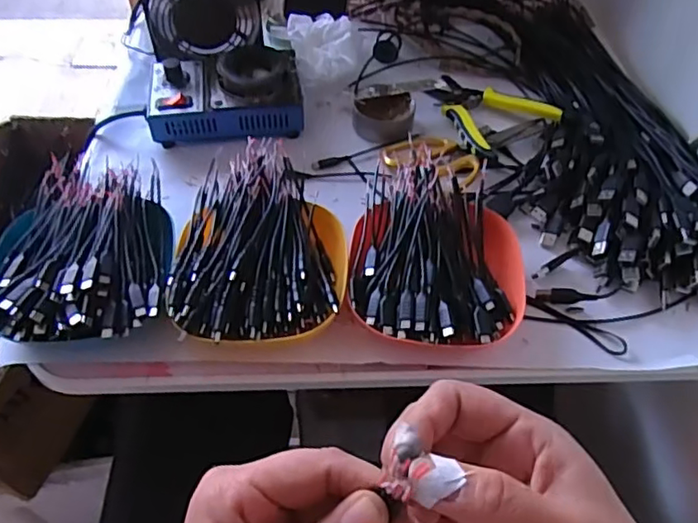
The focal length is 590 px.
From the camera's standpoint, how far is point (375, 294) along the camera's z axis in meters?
0.45

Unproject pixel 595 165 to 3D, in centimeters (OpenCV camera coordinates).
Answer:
(22.5, -8.8, 53.4)

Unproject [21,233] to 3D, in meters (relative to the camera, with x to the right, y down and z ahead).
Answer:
(-0.260, -0.022, 0.469)

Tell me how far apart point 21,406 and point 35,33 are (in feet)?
4.53

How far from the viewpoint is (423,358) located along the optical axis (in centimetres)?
44.6

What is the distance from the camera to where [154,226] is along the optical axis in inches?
19.04

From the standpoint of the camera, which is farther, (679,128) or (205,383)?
(679,128)

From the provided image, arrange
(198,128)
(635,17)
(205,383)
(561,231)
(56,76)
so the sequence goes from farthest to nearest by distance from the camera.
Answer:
(56,76) > (635,17) > (198,128) > (561,231) > (205,383)

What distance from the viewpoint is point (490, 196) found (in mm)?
547

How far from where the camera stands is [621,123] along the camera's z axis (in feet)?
1.91

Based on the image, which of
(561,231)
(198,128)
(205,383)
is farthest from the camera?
(198,128)

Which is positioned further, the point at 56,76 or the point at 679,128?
the point at 56,76

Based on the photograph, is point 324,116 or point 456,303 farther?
point 324,116

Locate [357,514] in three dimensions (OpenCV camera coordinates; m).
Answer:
(0.003, 0.091, 0.210)

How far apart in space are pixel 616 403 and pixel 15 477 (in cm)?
69.0

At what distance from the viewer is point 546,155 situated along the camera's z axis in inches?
22.22

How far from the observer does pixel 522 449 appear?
23.3cm

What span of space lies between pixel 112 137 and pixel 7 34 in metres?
1.31

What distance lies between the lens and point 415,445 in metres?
0.22

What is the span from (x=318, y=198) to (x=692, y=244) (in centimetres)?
31.7

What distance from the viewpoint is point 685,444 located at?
59.8cm

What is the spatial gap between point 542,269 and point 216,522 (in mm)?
364

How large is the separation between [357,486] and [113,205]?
35.9cm
